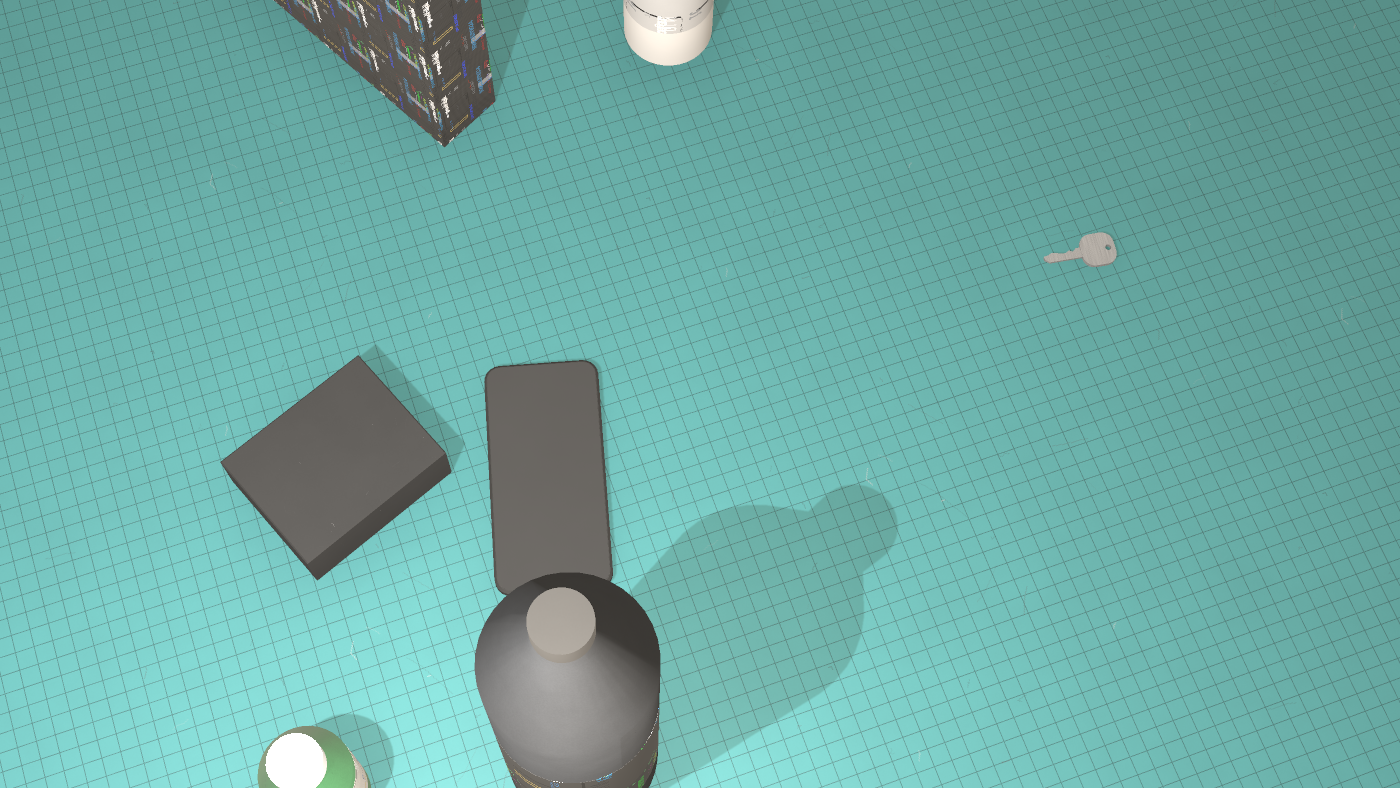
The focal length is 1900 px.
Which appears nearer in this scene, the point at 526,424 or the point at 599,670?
the point at 599,670

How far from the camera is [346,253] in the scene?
1.228 meters

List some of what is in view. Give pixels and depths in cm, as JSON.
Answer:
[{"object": "box", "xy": [337, 467], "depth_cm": 113.5}, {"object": "bottle", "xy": [572, 684], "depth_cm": 85.2}]

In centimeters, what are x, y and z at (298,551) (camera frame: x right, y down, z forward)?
(-23.6, 9.2, 111.6)

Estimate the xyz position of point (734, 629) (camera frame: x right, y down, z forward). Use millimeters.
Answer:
(21, 142, 1145)

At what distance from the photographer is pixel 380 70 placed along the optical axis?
1.235m

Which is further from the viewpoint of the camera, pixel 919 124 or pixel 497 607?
pixel 919 124

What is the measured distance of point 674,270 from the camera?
122.9 centimetres

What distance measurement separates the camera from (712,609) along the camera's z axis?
114.9 centimetres

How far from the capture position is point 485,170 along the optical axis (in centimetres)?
125.2

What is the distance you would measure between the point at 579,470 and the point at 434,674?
0.496ft

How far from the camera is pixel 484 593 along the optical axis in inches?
45.24

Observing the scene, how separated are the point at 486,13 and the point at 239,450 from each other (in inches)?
14.04

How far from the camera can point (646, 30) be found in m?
1.250

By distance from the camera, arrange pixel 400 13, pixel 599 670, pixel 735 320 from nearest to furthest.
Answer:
1. pixel 599 670
2. pixel 400 13
3. pixel 735 320

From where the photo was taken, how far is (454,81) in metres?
1.202

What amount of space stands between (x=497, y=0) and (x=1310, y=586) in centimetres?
65.5

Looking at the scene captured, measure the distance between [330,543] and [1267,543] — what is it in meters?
0.570
